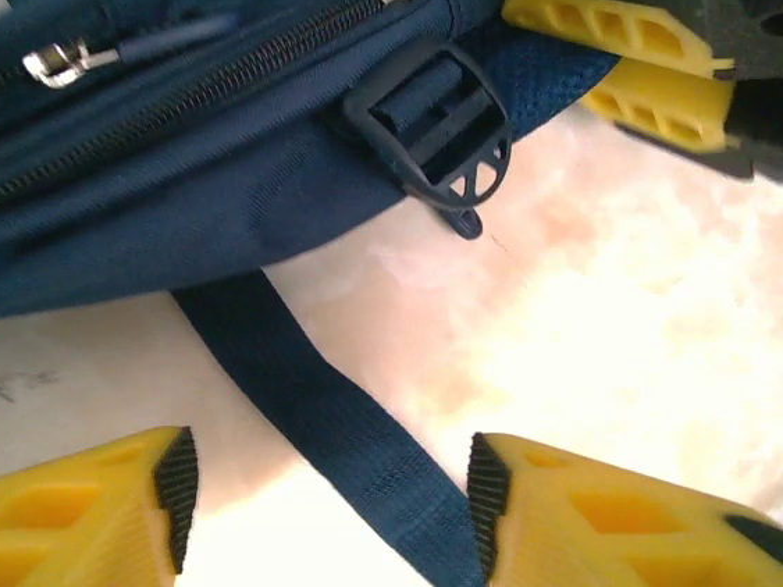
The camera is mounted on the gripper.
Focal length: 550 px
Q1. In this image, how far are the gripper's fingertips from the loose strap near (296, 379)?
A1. about 0.057 meters

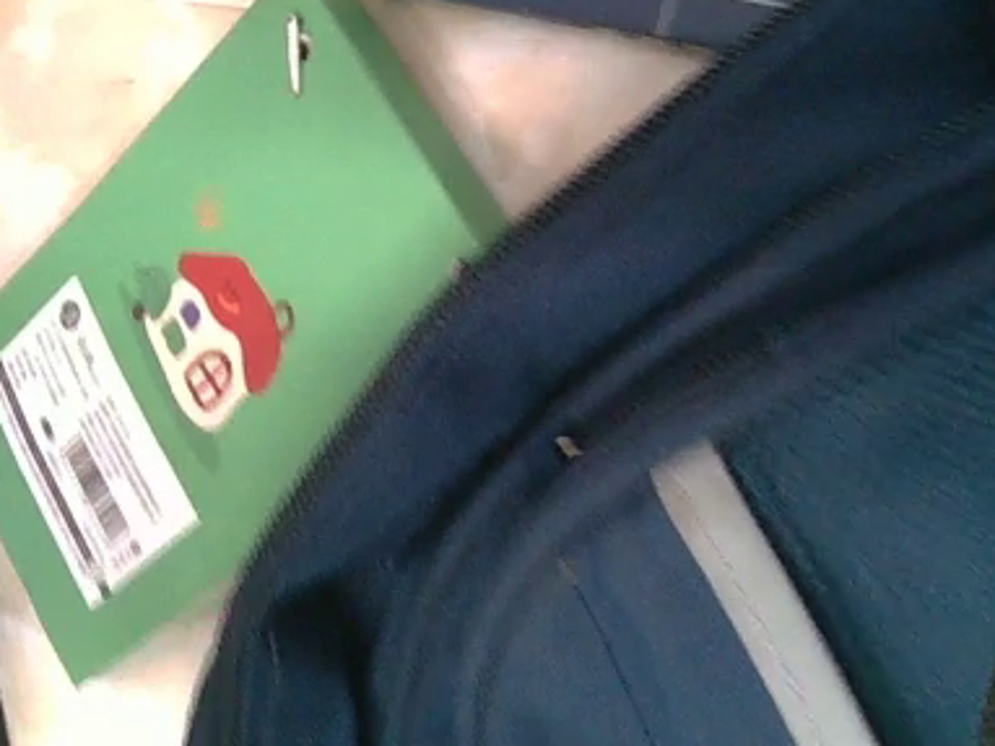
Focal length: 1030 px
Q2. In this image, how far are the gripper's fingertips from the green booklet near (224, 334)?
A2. about 0.135 meters

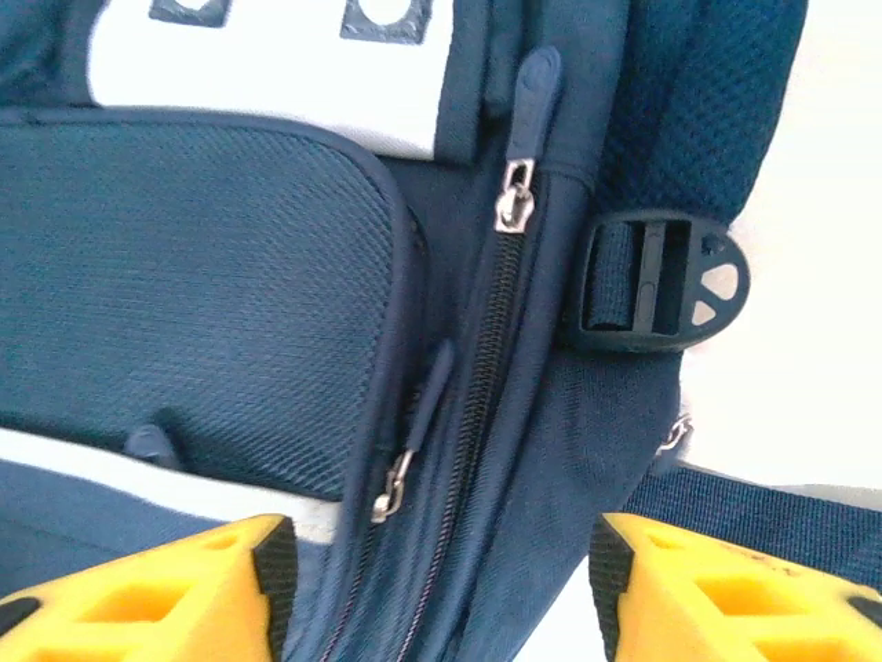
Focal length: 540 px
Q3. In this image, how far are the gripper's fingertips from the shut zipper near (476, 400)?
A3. about 0.050 meters

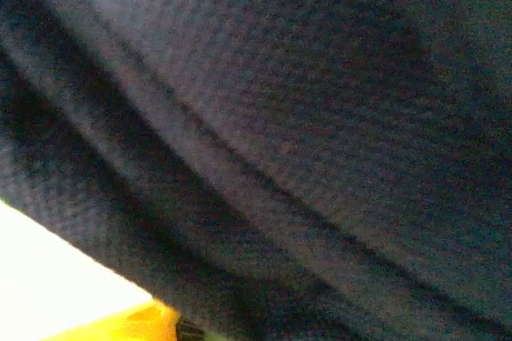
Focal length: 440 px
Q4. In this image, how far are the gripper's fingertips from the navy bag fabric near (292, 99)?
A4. about 0.058 meters

